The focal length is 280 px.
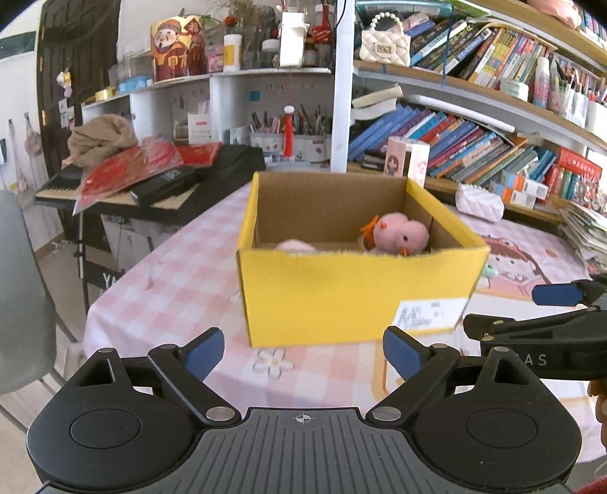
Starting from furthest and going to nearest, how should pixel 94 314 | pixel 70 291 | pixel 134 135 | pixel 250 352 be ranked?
pixel 70 291 > pixel 134 135 > pixel 94 314 > pixel 250 352

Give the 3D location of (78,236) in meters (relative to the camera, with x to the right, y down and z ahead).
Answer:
(-1.017, -0.113, 0.971)

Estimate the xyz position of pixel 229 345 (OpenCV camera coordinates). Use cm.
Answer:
(-7.9, 8.6, 28.0)

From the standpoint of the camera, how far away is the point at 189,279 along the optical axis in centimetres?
36.5

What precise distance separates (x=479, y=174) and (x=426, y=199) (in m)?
0.471

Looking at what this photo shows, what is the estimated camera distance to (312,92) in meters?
0.858

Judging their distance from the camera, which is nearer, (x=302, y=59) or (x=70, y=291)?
(x=302, y=59)

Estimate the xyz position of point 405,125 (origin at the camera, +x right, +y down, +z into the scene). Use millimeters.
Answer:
(270, -367, 669)

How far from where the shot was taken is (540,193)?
0.575 meters

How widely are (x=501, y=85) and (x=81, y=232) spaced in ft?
5.247

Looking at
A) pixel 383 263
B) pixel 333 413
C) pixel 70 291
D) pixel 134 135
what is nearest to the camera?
pixel 333 413

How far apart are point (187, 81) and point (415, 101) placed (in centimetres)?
69.7

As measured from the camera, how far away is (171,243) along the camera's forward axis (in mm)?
441

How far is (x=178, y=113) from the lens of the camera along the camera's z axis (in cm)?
102.4

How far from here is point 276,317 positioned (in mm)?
252

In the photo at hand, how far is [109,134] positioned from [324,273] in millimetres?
1060

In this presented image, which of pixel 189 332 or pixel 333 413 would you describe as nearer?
pixel 333 413

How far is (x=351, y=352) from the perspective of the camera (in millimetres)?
279

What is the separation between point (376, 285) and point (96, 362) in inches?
8.39

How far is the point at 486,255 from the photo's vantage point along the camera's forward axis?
24.1 centimetres

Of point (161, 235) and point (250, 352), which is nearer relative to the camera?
point (250, 352)

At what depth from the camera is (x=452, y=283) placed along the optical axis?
0.252m

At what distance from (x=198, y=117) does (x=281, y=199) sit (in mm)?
655
